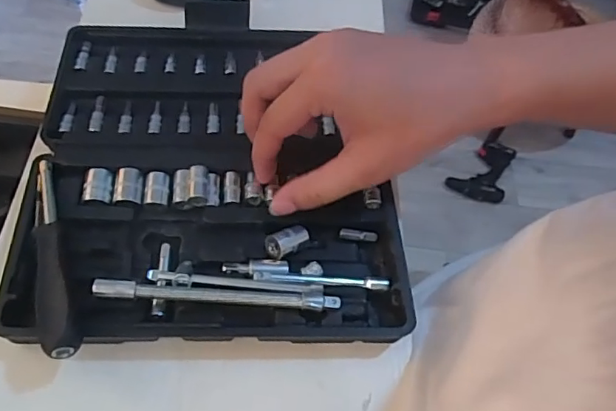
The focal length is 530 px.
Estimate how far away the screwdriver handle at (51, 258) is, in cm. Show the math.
Edge pixels: (38, 163), (69, 358)
Physical size ≈ 10.8 cm
Size in the image = √((69 - 38)² + (358 - 163)²) = 197 px
Depth = focal length × physical size / size in the image = 530 × 10.8 / 197 = 29.1 cm
